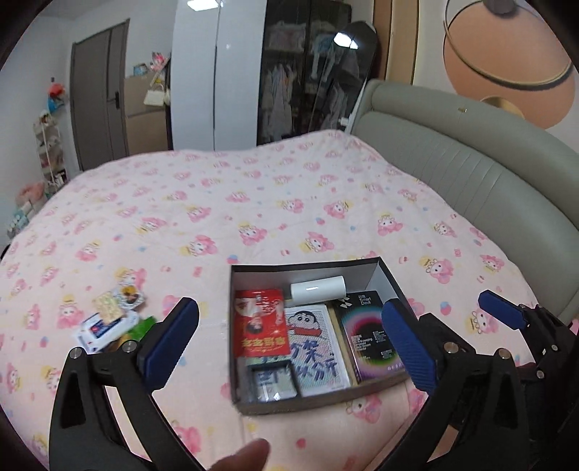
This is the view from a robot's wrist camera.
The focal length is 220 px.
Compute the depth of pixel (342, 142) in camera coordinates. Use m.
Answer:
1.170 m
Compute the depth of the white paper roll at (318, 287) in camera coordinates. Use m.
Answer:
0.398 m
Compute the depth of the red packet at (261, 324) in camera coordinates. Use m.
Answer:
0.361 m
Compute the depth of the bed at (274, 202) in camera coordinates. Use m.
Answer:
0.765 m
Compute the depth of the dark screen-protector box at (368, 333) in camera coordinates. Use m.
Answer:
0.357 m
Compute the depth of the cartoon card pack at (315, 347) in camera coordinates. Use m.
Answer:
0.332 m
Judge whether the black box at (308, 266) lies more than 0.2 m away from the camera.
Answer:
yes
